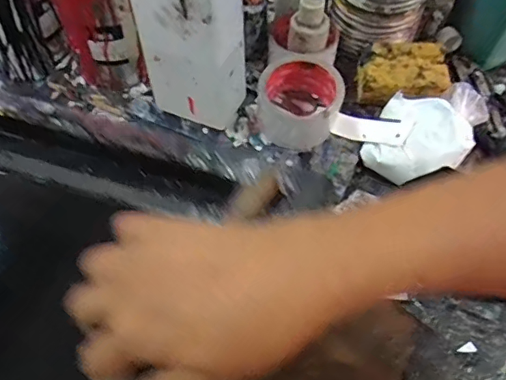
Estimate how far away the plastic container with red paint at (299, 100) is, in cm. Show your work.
Opposite edges: (299, 59), (299, 152)
True size ≈ 10.4 cm
Size in pixels = 152 - 59 = 93 px
Focal length ≈ 500 px
Distance from the camera = focal length · true size / size in pixels = 500 · 10.4 / 93 = 55.9 cm
